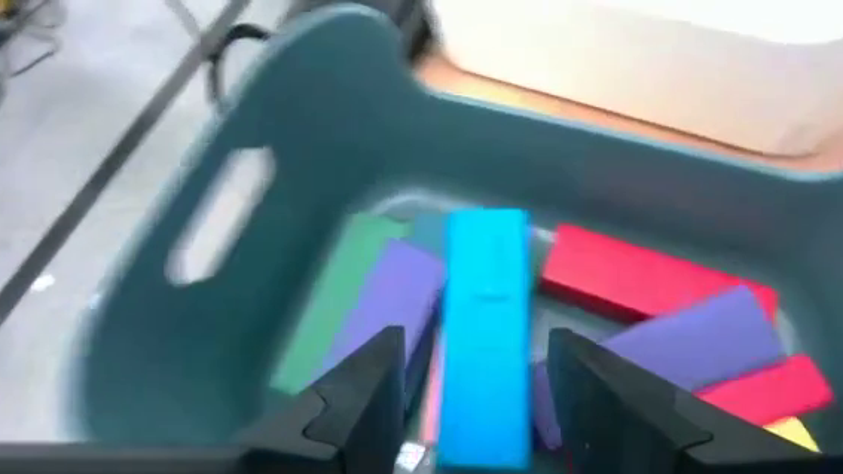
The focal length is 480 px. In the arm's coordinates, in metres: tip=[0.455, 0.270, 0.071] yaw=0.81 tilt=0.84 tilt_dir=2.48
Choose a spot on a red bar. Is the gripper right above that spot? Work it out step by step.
Red bar: pixel (631, 275)
Where the gripper would land: (480, 381)
Gap right in the image ≈ 0.053 m
Gap up in the image ≈ 0.041 m
Image right, in the arm's axes = (cos(yaw), sin(yaw)) = (cos(0.81), sin(0.81)) = (0.689, 0.724)
Image up, in the arm's axes = (-sin(yaw), cos(yaw)) = (-0.724, 0.689)
Move = gap right · image right + gap up · image up = 0.053 · (0.689, 0.724) + 0.041 · (-0.724, 0.689) = (0.007, 0.067) m
New position = tip + move = (0.455, 0.270) + (0.007, 0.067) = (0.462, 0.337) m
Length of the move = √(0.007² + 0.067²) = 0.067 m
Lined up (within 0.02 m)? 0.067 ≥ 0.02, so no
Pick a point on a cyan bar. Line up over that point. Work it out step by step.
Cyan bar: pixel (488, 335)
Where the gripper would land: (480, 381)
Gap right in the image ≈ 0.003 m
Gap up in the image ≈ 0.013 m
Image right, in the arm's axes = (cos(yaw), sin(yaw)) = (cos(0.81), sin(0.81)) = (0.689, 0.724)
Image up, in the arm's axes = (-sin(yaw), cos(yaw)) = (-0.724, 0.689)
Move = gap right · image right + gap up · image up = 0.003 · (0.689, 0.724) + 0.013 · (-0.724, 0.689) = (-0.007, 0.011) m
New position = tip + move = (0.455, 0.270) + (-0.007, 0.011) = (0.448, 0.281) m
Length of the move = √((-0.007)² + 0.011²) = 0.013 m
Lined up already (within 0.02 m)? 0.013 < 0.02, so yes
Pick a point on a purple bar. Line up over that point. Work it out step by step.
Purple bar: pixel (387, 303)
Where the gripper would land: (480, 381)
Gap right in the image ≈ -0.028 m
Gap up in the image ≈ 0.029 m
Image right, in the arm's axes = (cos(yaw), sin(yaw)) = (cos(0.81), sin(0.81)) = (0.689, 0.724)
Image up, in the arm's axes = (-sin(yaw), cos(yaw)) = (-0.724, 0.689)
Move = gap right · image right + gap up · image up = -0.028 · (0.689, 0.724) + 0.029 · (-0.724, 0.689) = (-0.040, 0.000) m
New position = tip + move = (0.455, 0.270) + (-0.040, 0.000) = (0.415, 0.270) m
Length of the move = √((-0.040)² + 0.000²) = 0.040 m
Lined up already (within 0.02 m)? 0.040 ≥ 0.02, so no
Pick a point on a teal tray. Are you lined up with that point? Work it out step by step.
Teal tray: pixel (179, 195)
Where the gripper would land: (480, 381)
Gap right in the image ≈ -0.075 m
Gap up in the image ≈ 0.043 m
Image right, in the arm's axes = (cos(yaw), sin(yaw)) = (cos(0.81), sin(0.81)) = (0.689, 0.724)
Image up, in the arm's axes = (-sin(yaw), cos(yaw)) = (-0.724, 0.689)
Move = gap right · image right + gap up · image up = -0.075 · (0.689, 0.724) + 0.043 · (-0.724, 0.689) = (-0.083, -0.025) m
New position = tip + move = (0.455, 0.270) + (-0.083, -0.025) = (0.372, 0.245) m
Length of the move = √((-0.083)² + (-0.025)²) = 0.087 m
Lined up (within 0.02 m)? 0.087 ≥ 0.02, so no
